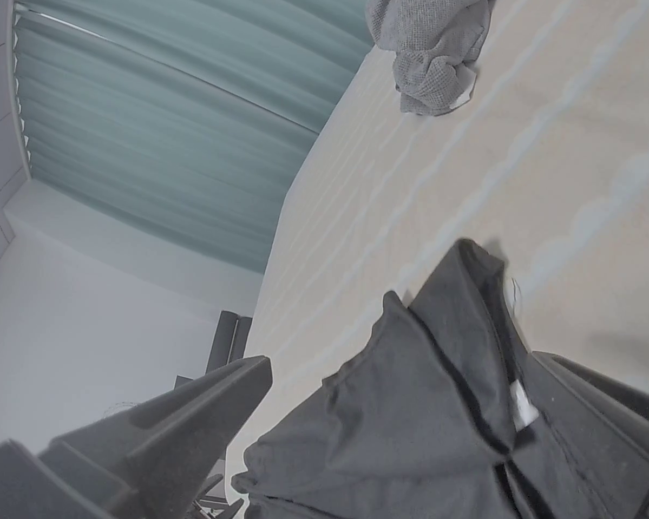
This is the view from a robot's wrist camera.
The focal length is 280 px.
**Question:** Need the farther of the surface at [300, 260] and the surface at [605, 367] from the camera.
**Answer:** The surface at [300, 260].

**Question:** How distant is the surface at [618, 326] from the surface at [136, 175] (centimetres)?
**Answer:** 252.2 cm.

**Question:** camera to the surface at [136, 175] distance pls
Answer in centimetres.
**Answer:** 194.5 cm.

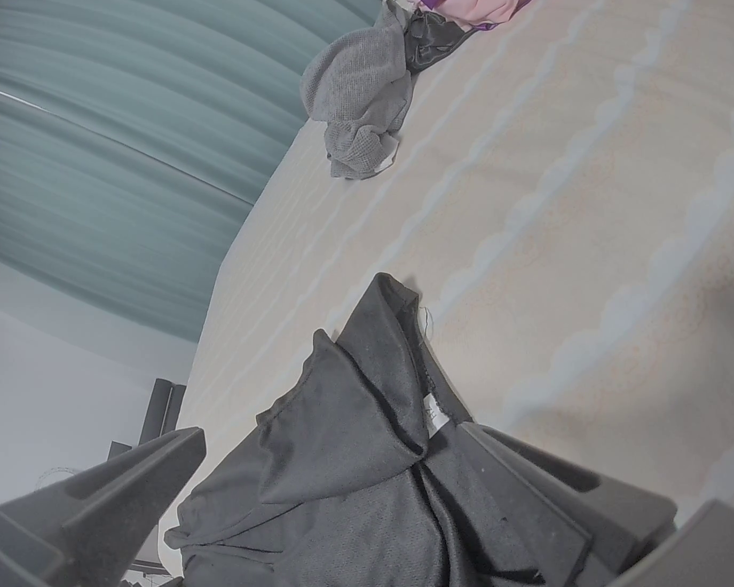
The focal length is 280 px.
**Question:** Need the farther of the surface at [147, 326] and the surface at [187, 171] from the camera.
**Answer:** The surface at [147, 326].

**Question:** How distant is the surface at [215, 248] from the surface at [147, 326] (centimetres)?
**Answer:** 119.6 cm.

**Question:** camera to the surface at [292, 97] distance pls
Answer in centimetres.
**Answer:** 119.4 cm.

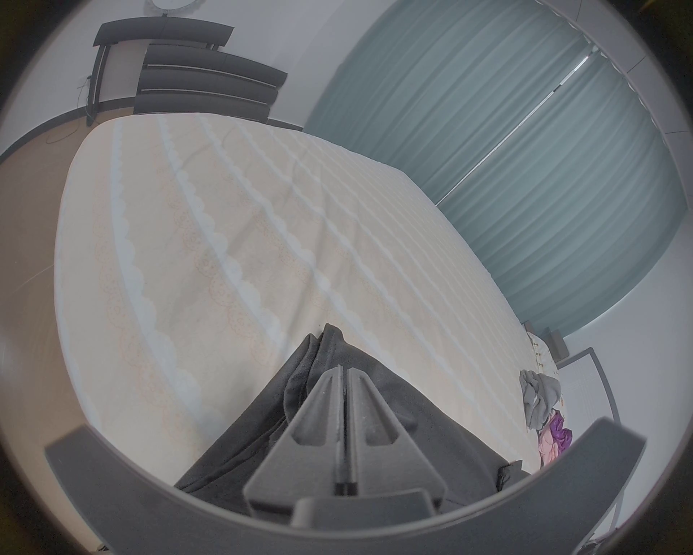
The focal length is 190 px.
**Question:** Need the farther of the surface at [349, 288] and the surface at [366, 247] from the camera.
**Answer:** The surface at [366, 247].

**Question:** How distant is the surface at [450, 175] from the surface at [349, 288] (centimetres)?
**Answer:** 155.9 cm.

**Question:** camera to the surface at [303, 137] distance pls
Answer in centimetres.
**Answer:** 44.4 cm.

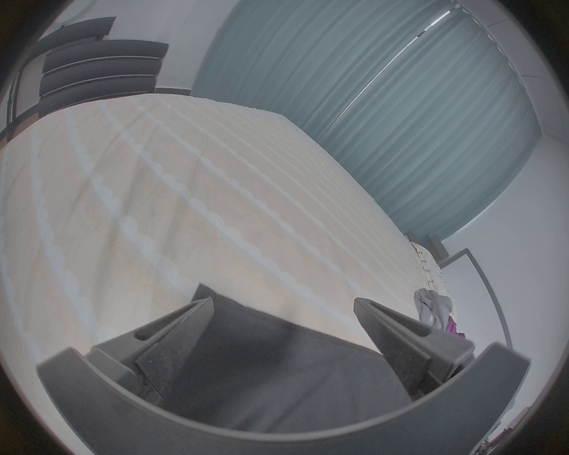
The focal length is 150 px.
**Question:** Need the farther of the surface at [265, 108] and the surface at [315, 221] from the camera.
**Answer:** The surface at [265, 108].

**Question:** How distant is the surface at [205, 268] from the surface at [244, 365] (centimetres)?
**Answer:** 9.3 cm.

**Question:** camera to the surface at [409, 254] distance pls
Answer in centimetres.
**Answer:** 79.7 cm.

